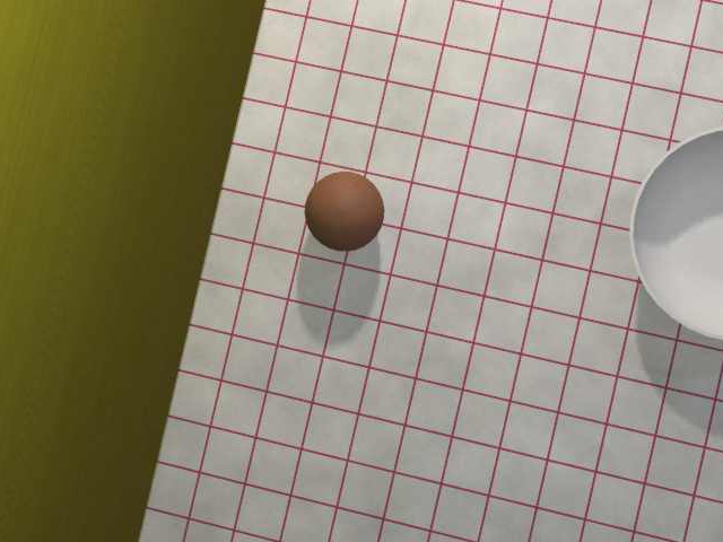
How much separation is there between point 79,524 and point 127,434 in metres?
0.17

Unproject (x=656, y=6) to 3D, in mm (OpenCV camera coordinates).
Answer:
(252, -226, 843)

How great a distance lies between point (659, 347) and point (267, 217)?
1.154ft

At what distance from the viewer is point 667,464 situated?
825mm

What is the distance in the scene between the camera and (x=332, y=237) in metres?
0.79

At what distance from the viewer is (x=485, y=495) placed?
2.732 ft

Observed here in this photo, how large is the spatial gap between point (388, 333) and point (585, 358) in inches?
6.62

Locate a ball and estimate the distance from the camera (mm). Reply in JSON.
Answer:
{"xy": [345, 211], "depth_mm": 784}

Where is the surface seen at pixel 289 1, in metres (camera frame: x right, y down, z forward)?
(-0.063, -0.238, 0.862)

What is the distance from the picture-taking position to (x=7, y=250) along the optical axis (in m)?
0.88

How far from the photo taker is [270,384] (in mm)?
848

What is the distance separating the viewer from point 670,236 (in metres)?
0.83

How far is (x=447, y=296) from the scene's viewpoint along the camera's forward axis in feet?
2.76

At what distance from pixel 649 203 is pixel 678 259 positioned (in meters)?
0.06

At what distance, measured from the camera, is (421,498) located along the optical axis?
32.90 inches
